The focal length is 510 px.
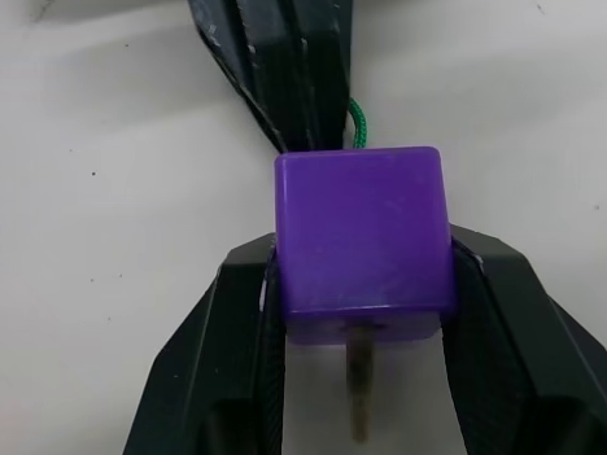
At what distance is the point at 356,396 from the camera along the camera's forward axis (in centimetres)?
9.5

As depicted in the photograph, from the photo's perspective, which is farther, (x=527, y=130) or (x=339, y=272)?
(x=527, y=130)

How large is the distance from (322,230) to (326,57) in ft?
0.12

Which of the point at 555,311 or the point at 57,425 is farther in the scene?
the point at 57,425

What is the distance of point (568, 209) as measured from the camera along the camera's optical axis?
11.4 centimetres

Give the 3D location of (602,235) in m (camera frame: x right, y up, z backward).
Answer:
(0.066, -0.002, -0.111)

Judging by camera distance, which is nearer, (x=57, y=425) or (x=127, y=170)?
(x=57, y=425)

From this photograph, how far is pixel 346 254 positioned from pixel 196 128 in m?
0.06

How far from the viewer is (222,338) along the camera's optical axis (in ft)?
0.21

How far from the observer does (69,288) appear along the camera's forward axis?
0.11m

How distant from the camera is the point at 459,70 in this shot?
0.13 meters

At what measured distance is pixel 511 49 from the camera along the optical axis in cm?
13.2

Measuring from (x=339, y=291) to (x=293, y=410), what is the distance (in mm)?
30

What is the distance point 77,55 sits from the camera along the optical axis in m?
0.13

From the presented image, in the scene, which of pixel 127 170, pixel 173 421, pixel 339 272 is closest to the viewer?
pixel 173 421

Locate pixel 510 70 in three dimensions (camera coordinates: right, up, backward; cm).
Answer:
(5.4, 4.1, -12.9)

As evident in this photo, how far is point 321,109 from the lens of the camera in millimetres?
97

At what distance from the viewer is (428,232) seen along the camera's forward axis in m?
0.08

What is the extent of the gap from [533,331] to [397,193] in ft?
0.10

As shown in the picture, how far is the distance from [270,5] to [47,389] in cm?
8.5

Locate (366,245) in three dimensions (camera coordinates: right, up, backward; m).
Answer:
(0.010, -0.003, -0.080)

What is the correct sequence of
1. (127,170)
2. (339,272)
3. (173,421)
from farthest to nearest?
(127,170) → (339,272) → (173,421)

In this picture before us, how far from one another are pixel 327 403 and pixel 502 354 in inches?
1.58
